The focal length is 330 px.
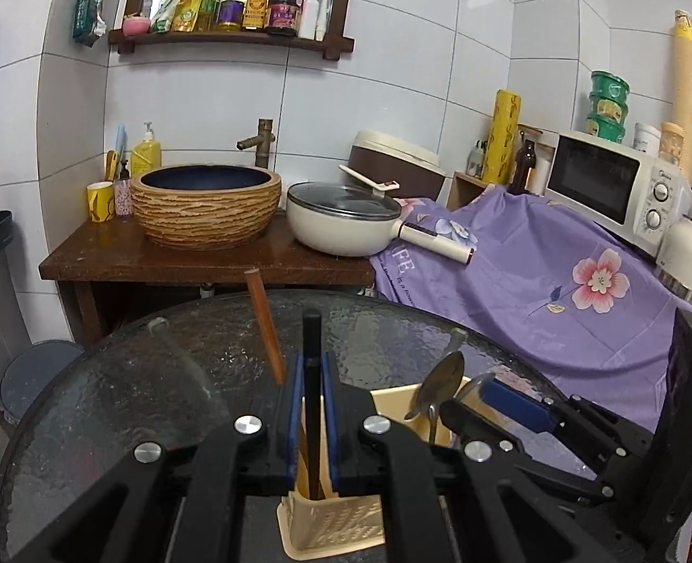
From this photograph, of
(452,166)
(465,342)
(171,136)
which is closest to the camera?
(465,342)

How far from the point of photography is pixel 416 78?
39.22 inches

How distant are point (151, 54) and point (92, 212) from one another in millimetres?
538

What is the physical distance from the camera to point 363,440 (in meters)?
0.076

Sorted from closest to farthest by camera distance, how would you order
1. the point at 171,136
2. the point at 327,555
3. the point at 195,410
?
the point at 327,555 < the point at 195,410 < the point at 171,136

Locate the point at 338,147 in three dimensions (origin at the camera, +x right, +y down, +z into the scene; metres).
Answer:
(-0.020, -0.456, 1.052)

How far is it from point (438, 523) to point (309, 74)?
111.9cm

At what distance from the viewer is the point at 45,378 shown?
507 millimetres

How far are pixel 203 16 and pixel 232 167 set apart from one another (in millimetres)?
498

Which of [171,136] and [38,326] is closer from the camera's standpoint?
[38,326]

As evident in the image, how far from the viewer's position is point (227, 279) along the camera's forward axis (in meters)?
0.650

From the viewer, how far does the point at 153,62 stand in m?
0.719

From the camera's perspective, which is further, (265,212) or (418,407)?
(265,212)

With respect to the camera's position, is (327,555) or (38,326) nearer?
(327,555)

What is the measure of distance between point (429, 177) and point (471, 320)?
0.457 meters

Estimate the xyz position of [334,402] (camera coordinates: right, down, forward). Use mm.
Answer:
(-3, 36, 92)

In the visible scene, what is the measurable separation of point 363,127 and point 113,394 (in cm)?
105.5

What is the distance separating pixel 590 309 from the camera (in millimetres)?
621

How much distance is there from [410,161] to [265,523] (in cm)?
89.9

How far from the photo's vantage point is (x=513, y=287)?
0.751m

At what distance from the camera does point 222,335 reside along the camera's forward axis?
1.518ft

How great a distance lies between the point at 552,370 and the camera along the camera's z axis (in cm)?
59.6

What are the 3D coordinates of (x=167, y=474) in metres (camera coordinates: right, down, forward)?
(-0.041, 0.046, 0.059)
